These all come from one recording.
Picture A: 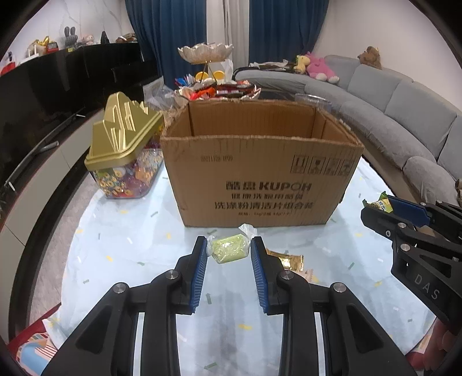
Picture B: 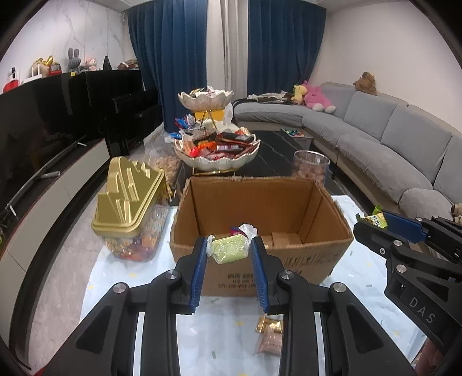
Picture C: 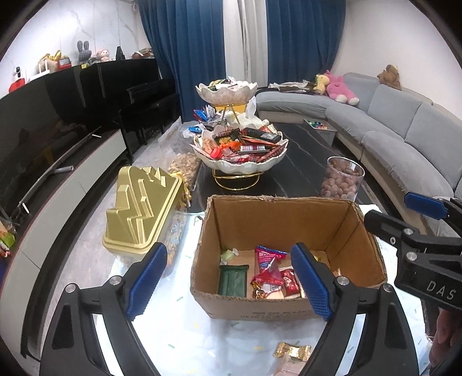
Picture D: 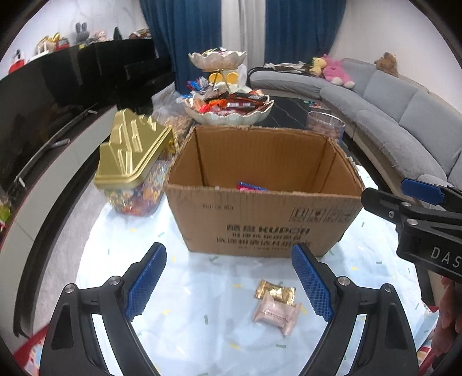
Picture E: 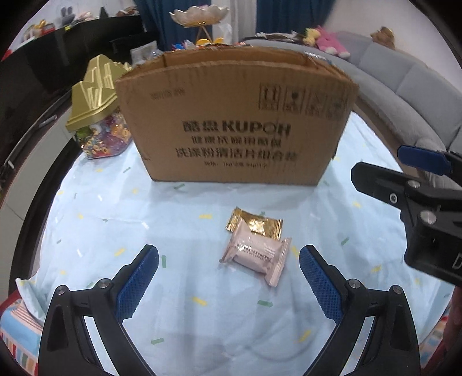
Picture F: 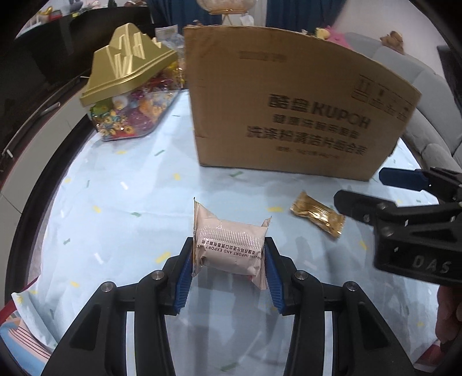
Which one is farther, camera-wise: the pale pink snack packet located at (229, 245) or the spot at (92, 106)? the spot at (92, 106)
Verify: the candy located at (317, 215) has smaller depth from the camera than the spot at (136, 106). yes
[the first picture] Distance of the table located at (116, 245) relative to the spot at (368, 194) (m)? roughly 0.513m
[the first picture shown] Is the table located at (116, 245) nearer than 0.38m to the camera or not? yes
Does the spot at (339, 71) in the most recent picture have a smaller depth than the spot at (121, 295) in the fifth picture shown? no
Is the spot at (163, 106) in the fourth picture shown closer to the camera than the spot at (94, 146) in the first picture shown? no
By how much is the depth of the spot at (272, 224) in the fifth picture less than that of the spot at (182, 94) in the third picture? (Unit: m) 1.985m
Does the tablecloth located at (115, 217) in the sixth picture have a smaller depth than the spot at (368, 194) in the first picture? yes
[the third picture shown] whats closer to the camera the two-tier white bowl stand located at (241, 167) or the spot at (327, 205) the spot at (327, 205)
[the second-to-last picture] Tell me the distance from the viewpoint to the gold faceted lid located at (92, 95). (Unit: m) roughly 0.197m
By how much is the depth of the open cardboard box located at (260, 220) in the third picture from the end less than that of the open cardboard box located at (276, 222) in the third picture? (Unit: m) 0.086m
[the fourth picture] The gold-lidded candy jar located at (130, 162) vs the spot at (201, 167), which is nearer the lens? the gold-lidded candy jar located at (130, 162)
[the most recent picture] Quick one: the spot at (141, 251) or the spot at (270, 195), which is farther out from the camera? the spot at (270, 195)
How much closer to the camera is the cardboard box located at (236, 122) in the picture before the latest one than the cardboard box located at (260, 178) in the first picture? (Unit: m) 0.042m
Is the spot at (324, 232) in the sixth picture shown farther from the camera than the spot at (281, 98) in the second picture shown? no
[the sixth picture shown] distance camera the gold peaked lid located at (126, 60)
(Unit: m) roughly 0.165m
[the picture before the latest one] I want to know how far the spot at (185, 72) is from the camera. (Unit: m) roughly 0.114m
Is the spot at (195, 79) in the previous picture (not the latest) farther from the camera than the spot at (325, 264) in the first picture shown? no
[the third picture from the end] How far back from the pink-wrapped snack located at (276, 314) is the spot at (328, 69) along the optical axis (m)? roughly 1.408m
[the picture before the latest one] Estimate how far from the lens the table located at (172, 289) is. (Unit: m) roughly 0.157m
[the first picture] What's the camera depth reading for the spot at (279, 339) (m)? roughly 0.152m
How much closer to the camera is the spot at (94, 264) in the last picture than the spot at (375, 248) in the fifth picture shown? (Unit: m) 0.031m
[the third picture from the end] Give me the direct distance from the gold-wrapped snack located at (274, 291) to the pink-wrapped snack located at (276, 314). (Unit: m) roughly 0.042m
